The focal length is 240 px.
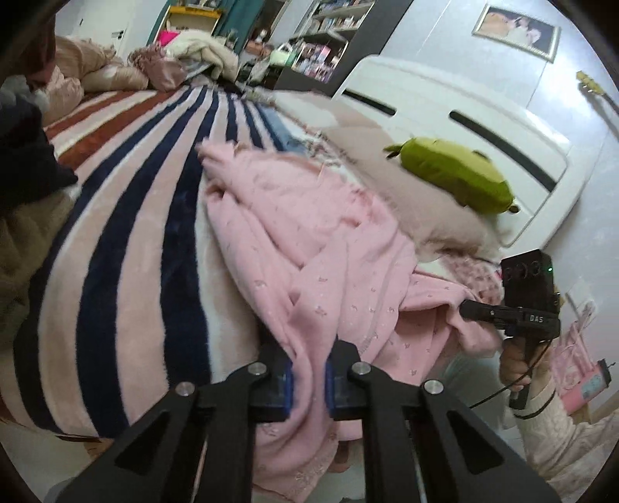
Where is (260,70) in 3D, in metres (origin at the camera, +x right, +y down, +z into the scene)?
(-0.384, -1.505, 1.390)

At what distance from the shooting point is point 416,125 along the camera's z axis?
2.854 ft

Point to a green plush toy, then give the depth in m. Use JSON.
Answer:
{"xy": [457, 178], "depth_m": 0.507}

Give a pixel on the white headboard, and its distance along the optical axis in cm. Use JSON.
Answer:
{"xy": [445, 101], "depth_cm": 74.1}

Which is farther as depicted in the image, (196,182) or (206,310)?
(196,182)

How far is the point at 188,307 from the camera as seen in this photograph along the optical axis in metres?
0.161

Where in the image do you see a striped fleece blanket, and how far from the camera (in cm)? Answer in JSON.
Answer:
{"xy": [128, 232], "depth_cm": 17.8}

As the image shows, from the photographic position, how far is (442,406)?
57 mm

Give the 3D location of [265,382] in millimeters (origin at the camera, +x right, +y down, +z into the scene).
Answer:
(-15, 43, 75)

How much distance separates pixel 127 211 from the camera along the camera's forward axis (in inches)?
7.61

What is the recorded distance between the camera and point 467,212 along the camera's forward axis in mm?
495

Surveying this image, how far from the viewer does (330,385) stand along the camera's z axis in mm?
76

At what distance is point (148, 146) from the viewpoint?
12.30 inches

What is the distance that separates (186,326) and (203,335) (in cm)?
1.4

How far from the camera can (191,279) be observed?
0.589 ft

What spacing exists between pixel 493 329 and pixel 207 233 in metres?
0.332

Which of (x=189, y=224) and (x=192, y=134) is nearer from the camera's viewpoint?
(x=189, y=224)

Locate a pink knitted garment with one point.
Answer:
(310,240)

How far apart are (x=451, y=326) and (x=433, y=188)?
481mm

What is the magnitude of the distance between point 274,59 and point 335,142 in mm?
1301

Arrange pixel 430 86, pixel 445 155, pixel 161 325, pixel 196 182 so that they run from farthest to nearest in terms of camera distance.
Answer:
1. pixel 430 86
2. pixel 445 155
3. pixel 196 182
4. pixel 161 325
